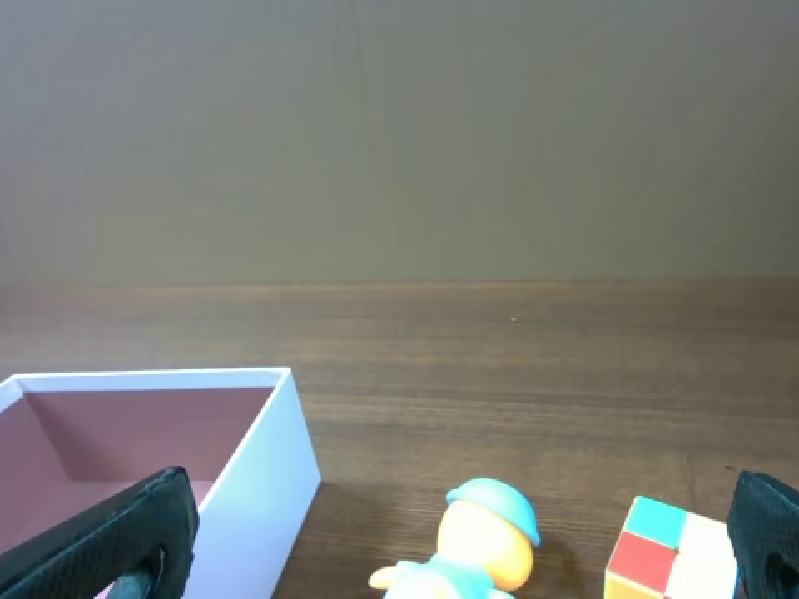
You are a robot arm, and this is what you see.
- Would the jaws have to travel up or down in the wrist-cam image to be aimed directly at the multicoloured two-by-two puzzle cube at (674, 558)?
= down
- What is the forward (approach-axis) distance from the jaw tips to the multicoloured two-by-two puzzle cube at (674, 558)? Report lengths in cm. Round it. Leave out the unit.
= 9
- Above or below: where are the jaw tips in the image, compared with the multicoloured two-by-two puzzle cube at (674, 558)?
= above
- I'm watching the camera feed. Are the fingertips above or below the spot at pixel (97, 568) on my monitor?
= above
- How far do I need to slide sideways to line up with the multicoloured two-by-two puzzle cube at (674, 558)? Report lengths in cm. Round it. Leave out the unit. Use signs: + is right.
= +9
